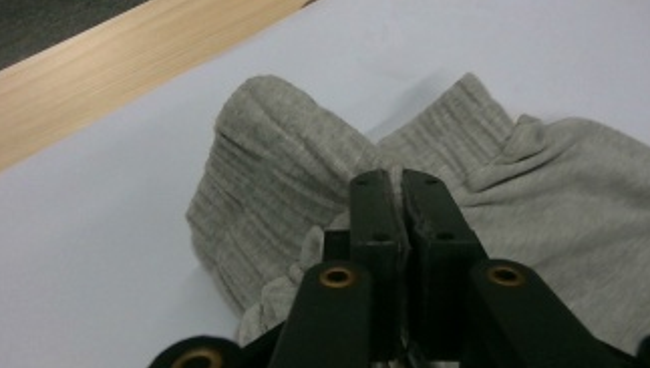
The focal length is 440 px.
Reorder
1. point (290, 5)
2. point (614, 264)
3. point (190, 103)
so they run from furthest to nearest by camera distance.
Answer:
1. point (290, 5)
2. point (190, 103)
3. point (614, 264)

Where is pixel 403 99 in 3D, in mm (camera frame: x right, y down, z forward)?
(49, -52, 266)

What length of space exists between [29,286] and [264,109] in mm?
152

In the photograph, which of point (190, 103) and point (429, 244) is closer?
point (429, 244)

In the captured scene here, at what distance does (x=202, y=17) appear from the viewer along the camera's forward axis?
313 mm

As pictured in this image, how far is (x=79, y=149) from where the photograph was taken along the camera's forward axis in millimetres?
247

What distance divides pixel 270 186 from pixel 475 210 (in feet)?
0.350

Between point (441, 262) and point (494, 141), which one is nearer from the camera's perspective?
point (441, 262)

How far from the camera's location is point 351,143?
0.145m

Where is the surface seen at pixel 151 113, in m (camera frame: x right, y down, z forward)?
(-0.099, -0.041, 0.257)

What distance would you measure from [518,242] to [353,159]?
0.115 metres

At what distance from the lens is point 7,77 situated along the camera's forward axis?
0.954 feet

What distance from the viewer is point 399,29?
28.7cm

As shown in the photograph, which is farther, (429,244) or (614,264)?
(614,264)

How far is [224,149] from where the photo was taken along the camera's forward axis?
0.179 metres

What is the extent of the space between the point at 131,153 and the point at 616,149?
0.877 feet

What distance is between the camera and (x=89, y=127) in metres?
0.253

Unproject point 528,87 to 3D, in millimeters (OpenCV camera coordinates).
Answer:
(132, -63, 273)

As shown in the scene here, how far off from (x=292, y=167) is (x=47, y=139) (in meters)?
0.187

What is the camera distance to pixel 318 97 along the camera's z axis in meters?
0.265

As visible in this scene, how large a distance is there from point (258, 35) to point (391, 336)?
0.244 metres

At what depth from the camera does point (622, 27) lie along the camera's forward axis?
295 mm

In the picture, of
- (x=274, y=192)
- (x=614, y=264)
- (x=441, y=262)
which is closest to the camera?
(x=441, y=262)
